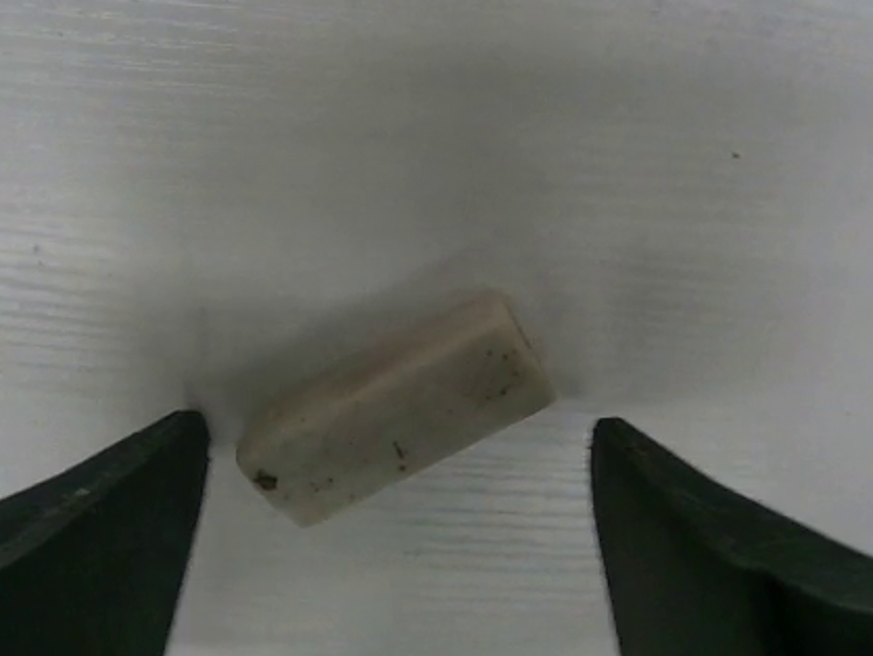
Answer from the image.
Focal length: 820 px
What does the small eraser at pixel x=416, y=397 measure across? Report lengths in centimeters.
2.3 centimeters
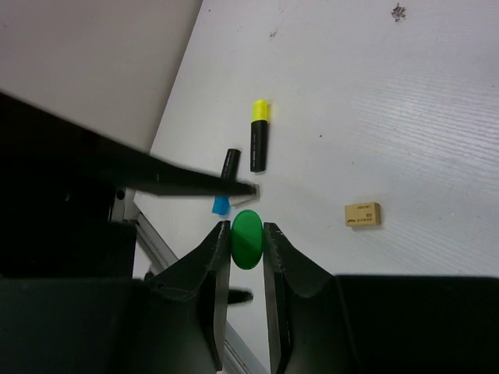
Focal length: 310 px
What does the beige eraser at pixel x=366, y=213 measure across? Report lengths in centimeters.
2.2 centimeters
